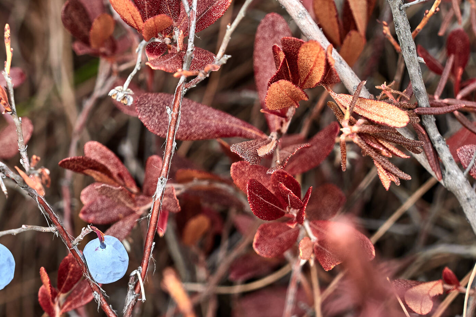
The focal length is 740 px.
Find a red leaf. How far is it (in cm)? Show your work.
Pixel: (192, 120)
Edge pixels: (136, 107), (263, 136)
Span in the image = √((263 - 136)² + (136 - 107)²) = 130 px
Real span ≈ 2.4 cm
Distance from the camera = focal length · real span / span in the image = 740 · 2.4 / 130 = 13.7 cm
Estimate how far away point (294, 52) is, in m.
0.123
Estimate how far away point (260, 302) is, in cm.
18.6
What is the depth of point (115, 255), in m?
0.122
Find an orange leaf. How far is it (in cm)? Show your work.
Pixel: (374, 110)
Edge pixels: (329, 93), (408, 121)
Span in the image = √((408 - 329)² + (121 - 93)²) = 84 px
Real span ≈ 1.4 cm
Distance from the camera = focal length · real span / span in the image = 740 · 1.4 / 84 = 12.3 cm
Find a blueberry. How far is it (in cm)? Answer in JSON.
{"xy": [106, 259], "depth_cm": 12.1}
